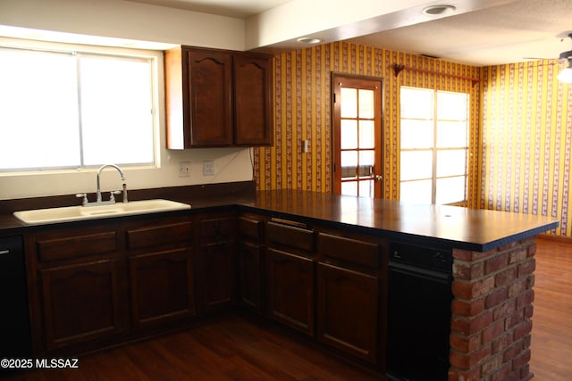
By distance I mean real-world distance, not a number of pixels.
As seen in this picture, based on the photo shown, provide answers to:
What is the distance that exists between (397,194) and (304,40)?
2682mm

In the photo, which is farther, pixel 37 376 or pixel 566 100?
pixel 566 100

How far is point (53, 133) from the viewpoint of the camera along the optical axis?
344cm

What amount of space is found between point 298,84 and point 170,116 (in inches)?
55.0

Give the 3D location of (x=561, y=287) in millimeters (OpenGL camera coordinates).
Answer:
(2396, -847, -4242)

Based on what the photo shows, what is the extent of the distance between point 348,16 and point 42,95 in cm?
214

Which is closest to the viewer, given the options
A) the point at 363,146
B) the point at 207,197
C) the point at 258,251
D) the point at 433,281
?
the point at 433,281

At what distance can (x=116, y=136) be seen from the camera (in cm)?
371

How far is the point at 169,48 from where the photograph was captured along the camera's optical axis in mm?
3729

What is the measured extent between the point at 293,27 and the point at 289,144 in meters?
1.33

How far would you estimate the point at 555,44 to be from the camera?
17.0 ft

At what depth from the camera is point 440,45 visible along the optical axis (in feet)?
17.2

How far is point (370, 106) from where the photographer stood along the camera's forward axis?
17.5 feet

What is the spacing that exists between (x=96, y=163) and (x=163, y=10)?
123 cm

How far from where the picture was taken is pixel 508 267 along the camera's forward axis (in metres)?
2.38

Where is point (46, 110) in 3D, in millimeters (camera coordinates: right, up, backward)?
(-1663, 559, -3395)

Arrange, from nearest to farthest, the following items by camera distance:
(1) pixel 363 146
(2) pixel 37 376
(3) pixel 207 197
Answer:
1. (2) pixel 37 376
2. (3) pixel 207 197
3. (1) pixel 363 146

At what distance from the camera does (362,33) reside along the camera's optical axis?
336cm

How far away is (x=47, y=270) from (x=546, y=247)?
546cm

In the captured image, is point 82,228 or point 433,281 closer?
point 433,281

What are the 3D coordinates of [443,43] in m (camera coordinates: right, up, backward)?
(1.65, 1.54, -5.10)

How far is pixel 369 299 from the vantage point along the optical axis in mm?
2598

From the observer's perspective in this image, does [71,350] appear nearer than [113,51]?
Yes
